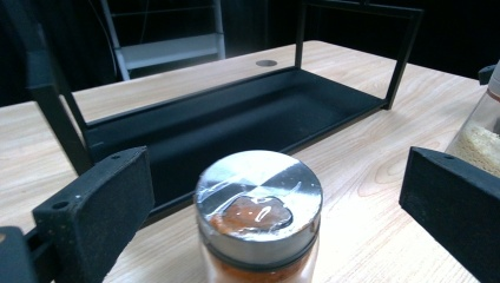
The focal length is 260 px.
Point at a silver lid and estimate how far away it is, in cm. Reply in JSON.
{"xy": [260, 193], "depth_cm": 9.8}
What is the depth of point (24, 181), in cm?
23.5
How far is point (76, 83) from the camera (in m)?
1.984
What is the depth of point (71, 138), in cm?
12.6
